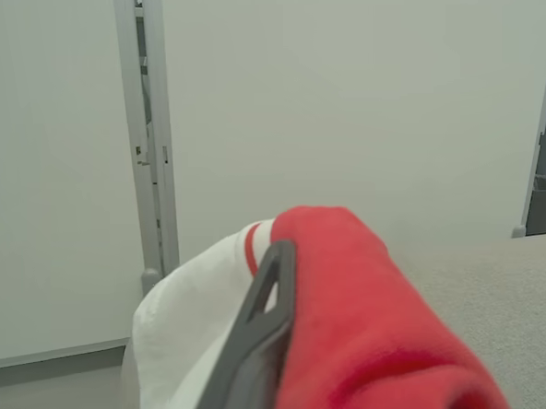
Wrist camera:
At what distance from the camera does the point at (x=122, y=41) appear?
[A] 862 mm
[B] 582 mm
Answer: [A] 862 mm
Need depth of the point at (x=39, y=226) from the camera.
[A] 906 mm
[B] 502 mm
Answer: [A] 906 mm
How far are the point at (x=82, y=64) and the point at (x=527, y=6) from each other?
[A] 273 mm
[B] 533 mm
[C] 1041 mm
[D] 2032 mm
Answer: [C] 1041 mm
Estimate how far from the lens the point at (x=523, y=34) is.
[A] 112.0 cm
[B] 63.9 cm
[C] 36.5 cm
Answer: [A] 112.0 cm
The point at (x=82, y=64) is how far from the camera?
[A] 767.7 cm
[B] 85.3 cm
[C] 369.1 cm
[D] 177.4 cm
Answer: [B] 85.3 cm
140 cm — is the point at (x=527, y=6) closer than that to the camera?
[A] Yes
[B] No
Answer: [A] Yes
